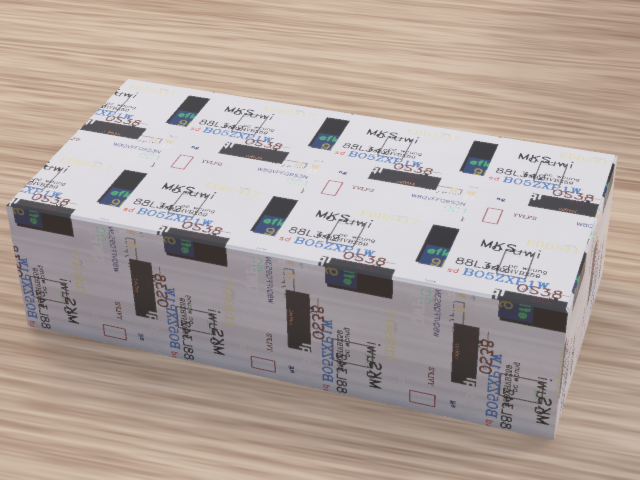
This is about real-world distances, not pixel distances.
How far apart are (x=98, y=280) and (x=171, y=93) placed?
0.084 m

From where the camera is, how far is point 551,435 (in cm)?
39.6

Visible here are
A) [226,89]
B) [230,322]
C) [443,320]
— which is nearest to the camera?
[443,320]

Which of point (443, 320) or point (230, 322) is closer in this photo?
point (443, 320)

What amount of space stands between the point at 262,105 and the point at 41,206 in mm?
91

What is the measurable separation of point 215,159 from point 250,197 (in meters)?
0.026

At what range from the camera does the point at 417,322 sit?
0.389 meters

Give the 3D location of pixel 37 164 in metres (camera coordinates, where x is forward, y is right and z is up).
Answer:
(0.531, -0.112, 0.030)

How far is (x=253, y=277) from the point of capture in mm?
401

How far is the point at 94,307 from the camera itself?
0.431 meters

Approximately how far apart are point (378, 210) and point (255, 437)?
0.257 feet

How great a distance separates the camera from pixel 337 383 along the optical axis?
1.357 ft

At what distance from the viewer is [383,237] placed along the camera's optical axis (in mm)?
400

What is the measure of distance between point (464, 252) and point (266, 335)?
0.067 meters

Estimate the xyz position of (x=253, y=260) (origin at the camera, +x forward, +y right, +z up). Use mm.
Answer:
(397, -20, -6)

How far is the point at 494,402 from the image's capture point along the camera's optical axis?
1.301 feet

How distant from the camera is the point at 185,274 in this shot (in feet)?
1.343

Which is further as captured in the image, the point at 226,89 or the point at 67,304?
the point at 226,89

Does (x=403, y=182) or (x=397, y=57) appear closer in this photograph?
(x=403, y=182)

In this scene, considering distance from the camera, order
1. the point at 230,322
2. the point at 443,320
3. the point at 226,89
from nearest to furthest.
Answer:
the point at 443,320, the point at 230,322, the point at 226,89

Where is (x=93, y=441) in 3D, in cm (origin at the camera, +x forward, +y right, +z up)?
(40.1, -6.8, -6.0)

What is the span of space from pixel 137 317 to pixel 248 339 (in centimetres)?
3.8

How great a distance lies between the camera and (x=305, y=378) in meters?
0.417
